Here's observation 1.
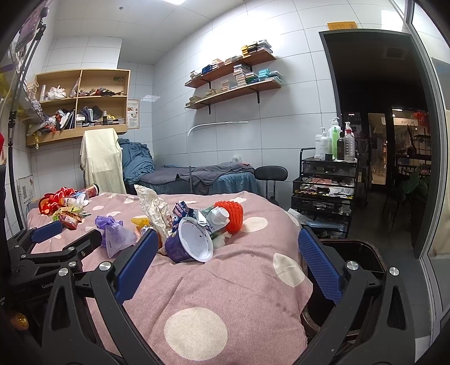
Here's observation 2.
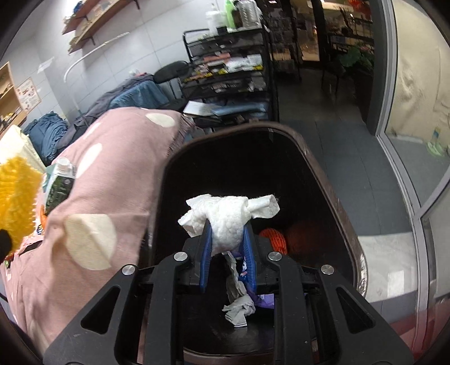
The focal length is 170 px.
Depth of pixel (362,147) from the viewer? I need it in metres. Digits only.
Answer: 1.02
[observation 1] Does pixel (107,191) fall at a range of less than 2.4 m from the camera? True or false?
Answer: true
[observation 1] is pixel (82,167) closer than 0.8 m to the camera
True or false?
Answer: false
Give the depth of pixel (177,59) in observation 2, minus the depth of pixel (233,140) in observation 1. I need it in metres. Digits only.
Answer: -0.79
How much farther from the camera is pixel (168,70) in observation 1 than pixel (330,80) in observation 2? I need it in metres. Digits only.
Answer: 0.42
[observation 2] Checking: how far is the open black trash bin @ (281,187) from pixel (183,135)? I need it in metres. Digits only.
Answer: 0.25
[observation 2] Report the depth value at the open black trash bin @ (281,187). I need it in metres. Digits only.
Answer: 0.31
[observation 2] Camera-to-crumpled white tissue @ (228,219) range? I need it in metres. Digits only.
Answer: 0.11
